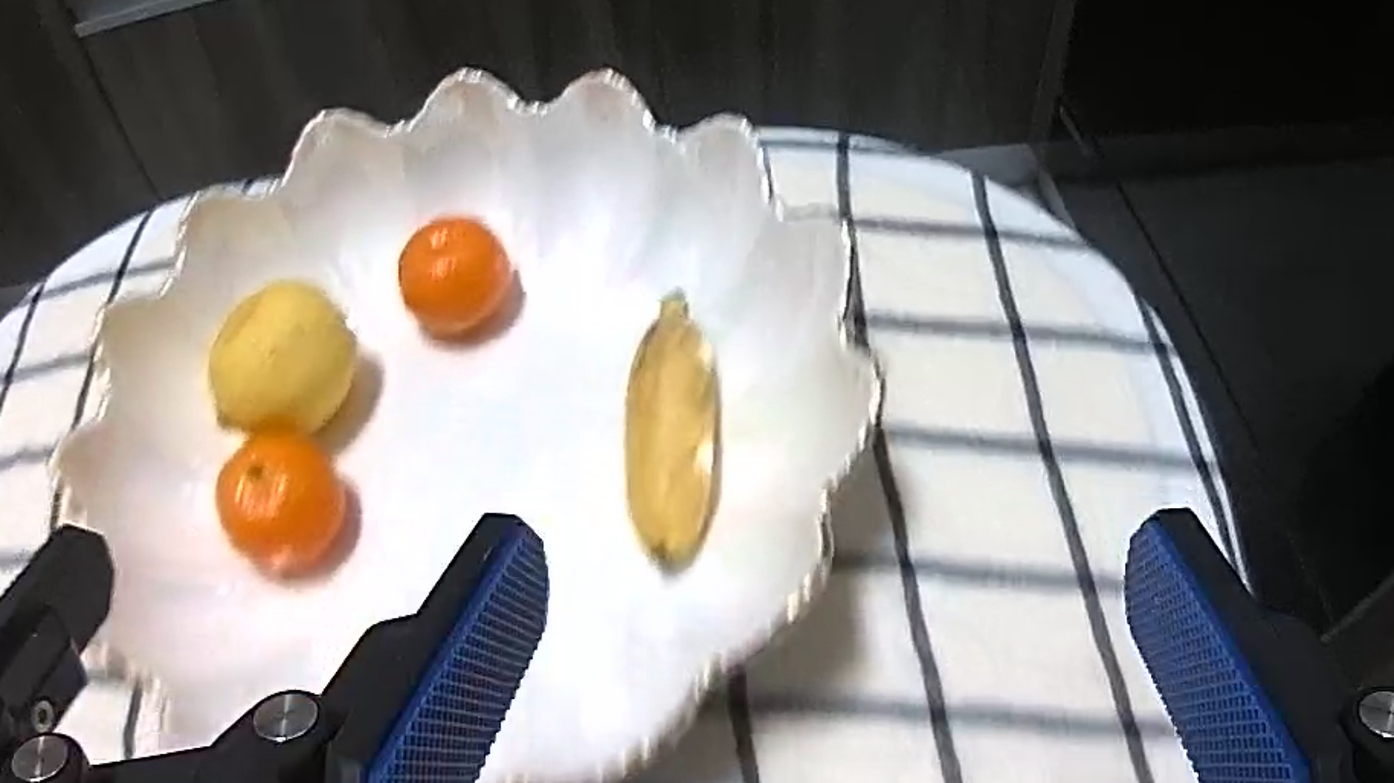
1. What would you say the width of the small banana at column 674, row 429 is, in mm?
My estimate is 31 millimeters.
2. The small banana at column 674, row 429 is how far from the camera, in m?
0.30 meters or so.
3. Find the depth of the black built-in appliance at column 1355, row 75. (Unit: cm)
It's about 49 centimeters away.
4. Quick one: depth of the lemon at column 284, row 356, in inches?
About 11 inches from the camera.
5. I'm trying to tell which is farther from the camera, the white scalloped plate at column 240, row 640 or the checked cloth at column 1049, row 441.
The checked cloth is further away.
